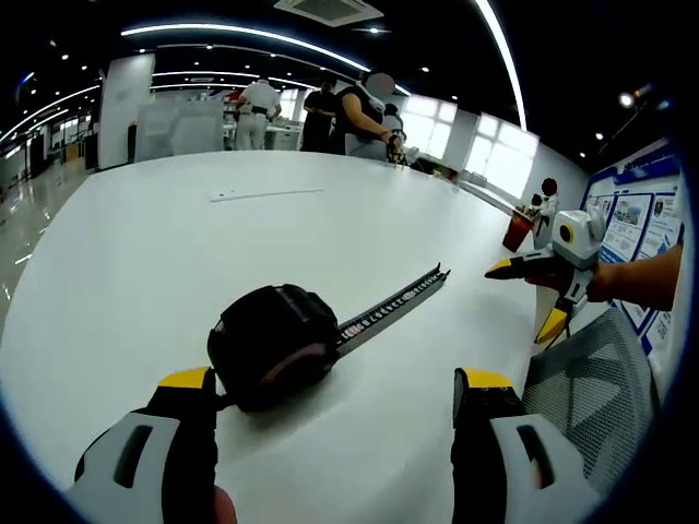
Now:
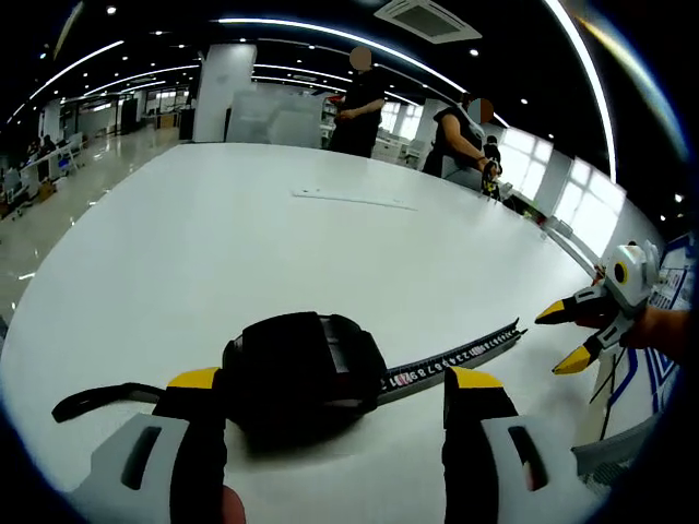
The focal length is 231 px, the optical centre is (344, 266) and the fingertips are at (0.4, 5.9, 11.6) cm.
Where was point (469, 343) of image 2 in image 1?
[400, 290]
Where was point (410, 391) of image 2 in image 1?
[360, 340]
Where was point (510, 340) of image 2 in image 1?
[437, 281]
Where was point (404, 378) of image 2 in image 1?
[353, 330]
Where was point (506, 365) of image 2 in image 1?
[440, 306]
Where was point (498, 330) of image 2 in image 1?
[424, 275]
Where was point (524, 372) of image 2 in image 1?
[458, 309]
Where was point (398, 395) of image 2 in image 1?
[352, 346]
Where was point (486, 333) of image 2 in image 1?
[414, 280]
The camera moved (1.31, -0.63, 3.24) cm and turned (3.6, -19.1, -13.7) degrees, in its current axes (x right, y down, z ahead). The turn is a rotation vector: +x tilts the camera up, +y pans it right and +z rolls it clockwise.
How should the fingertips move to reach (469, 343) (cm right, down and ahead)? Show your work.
Match in image 1: (400, 290)
Lens distortion: too large to triangulate
Depth by eye ~ 21.3 cm
Right of the camera ~ 13.5 cm
Down from the camera ~ 8.4 cm
From the fingertips = (right, down, depth) - fingertips = (13.5, 8.4, 21.3) - (0.4, 5.9, 11.6) = (13.1, 2.5, 9.7) cm
If I closed now, would that point be between the fingertips? no
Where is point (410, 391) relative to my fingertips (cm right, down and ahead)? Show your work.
Match in image 1: (360, 340)
Lens distortion: too large to triangulate
Depth by eye ~ 16.6 cm
Right of the camera ~ 5.5 cm
Down from the camera ~ 10.4 cm
From the fingertips = (right, down, depth) - fingertips = (5.5, 10.4, 16.6) - (0.4, 5.9, 11.6) = (5.1, 4.5, 5.0) cm
If I closed now, would that point be between the fingertips? no
